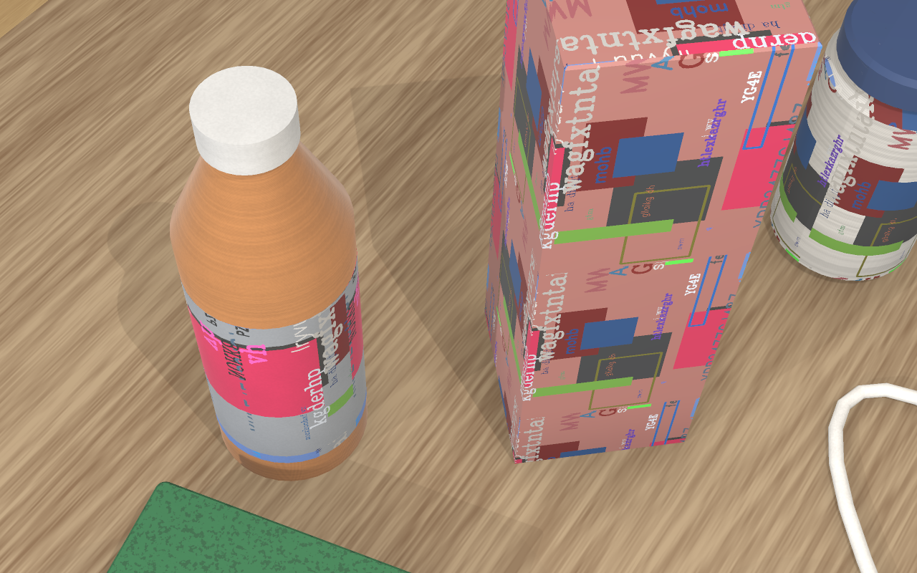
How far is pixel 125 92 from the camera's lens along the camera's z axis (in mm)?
602

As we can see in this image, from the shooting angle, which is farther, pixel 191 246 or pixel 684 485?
pixel 684 485

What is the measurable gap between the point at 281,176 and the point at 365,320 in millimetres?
166

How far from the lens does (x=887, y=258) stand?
1.748 ft

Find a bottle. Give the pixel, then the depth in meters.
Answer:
(271, 280), 0.387 meters

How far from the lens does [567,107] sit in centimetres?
33.3

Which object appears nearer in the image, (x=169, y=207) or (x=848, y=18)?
(x=848, y=18)

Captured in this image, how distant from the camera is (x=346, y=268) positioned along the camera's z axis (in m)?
0.407

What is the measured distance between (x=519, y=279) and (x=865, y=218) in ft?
0.528

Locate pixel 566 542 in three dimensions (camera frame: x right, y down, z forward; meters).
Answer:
(0.040, 0.095, 0.478)

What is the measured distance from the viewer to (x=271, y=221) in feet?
1.239

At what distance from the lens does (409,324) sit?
53.2cm

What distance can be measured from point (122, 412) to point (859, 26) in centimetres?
31.3

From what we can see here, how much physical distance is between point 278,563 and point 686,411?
0.522 feet

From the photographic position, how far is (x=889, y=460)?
501mm

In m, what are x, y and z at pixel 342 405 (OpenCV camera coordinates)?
(-0.041, 0.043, 0.463)

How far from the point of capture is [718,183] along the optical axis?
0.370 meters

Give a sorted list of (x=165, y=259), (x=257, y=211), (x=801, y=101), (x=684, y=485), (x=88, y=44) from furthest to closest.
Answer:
(x=88, y=44), (x=165, y=259), (x=684, y=485), (x=257, y=211), (x=801, y=101)
